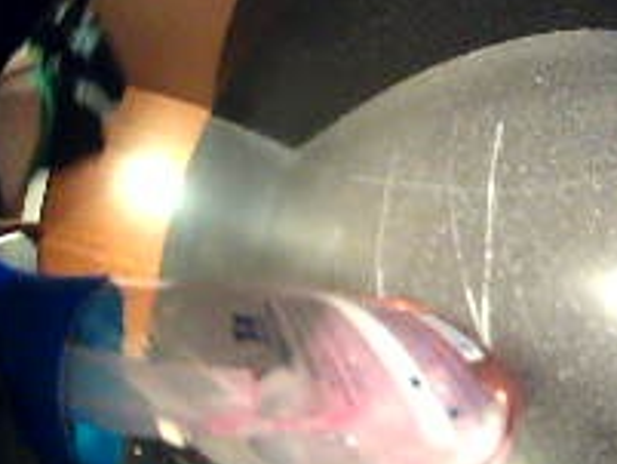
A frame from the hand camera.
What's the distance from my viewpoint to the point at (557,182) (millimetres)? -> 100 millimetres
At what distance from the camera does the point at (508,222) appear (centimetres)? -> 12.7 centimetres
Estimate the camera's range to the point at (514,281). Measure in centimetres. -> 11.5 centimetres
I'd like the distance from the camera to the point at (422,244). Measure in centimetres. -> 18.5 centimetres
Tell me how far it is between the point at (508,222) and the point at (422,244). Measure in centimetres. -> 7.2 centimetres
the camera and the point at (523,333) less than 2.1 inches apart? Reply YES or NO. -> NO
